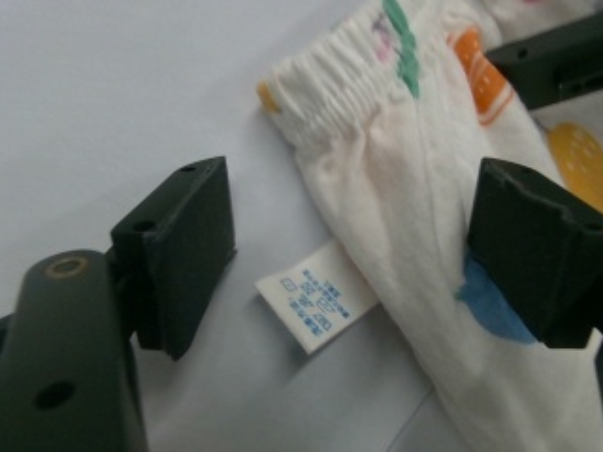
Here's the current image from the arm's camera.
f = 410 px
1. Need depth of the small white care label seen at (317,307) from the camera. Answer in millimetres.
106 mm
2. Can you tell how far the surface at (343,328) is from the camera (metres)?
0.106 m
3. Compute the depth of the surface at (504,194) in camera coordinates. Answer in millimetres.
79 mm
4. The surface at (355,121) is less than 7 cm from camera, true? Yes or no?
no
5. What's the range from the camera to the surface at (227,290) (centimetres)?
10.2 cm
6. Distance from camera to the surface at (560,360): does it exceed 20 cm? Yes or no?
no
